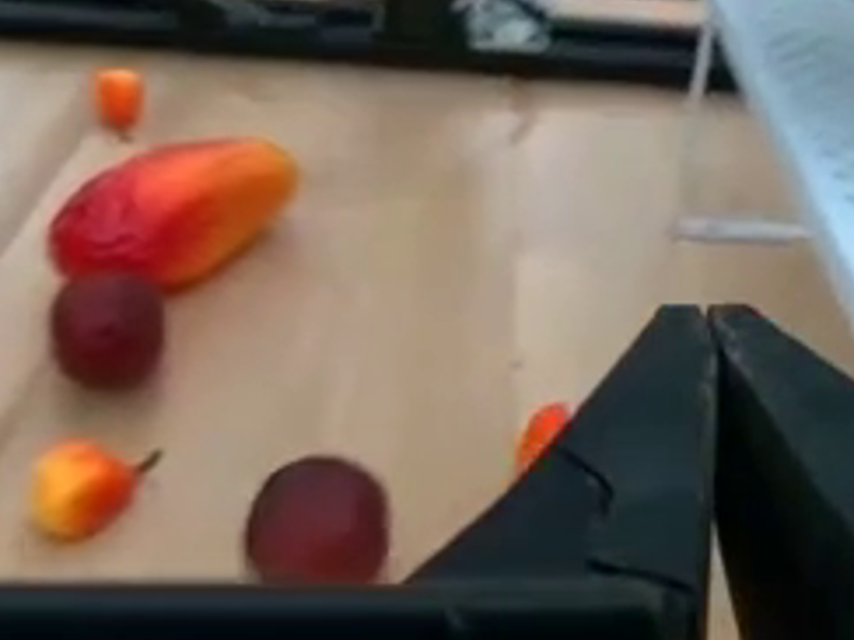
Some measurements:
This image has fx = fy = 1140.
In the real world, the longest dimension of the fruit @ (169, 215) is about 4.5 inches.
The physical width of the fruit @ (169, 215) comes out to 2.4 inches.
